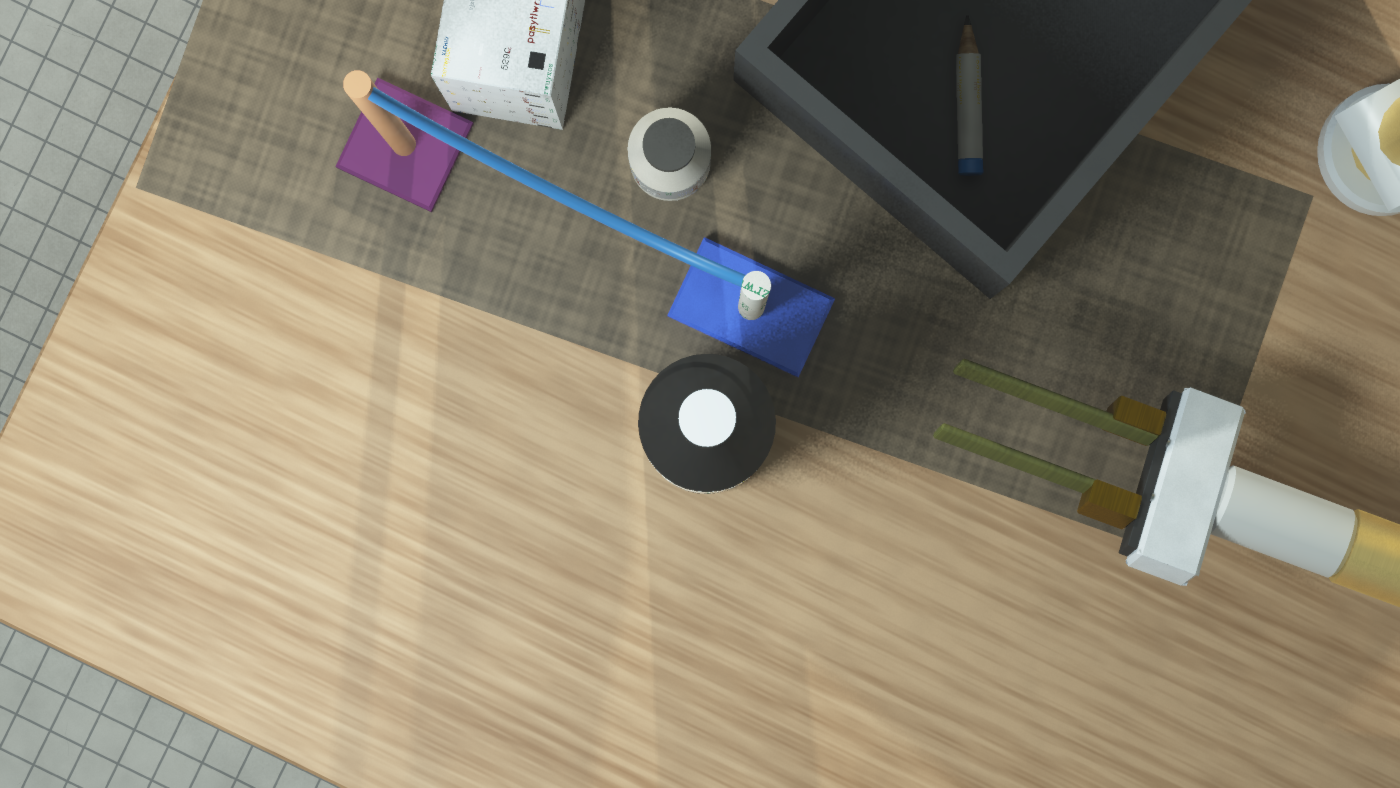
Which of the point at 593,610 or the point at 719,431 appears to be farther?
the point at 593,610

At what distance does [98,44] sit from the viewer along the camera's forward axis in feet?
11.934

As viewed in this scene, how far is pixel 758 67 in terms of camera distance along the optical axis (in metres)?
2.518

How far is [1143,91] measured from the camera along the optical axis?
255.1cm

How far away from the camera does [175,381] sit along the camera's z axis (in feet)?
8.804

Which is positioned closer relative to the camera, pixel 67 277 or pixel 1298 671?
pixel 1298 671

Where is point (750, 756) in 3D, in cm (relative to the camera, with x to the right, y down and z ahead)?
(3.0, 21.4, 267.7)

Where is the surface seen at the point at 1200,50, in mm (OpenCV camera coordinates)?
(278, -191, 2518)

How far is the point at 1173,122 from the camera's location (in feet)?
8.818

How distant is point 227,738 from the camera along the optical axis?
362.1 cm

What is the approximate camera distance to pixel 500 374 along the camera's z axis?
105.65 inches

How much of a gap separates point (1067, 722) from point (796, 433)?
0.234m

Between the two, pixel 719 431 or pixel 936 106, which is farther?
pixel 936 106

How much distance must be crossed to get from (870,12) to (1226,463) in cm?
34.7

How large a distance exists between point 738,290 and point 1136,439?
0.254 meters

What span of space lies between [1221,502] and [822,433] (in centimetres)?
25.1

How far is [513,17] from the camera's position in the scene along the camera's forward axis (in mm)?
2475

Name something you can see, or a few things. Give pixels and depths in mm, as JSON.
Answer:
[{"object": "bottle", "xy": [669, 154], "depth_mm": 2571}]
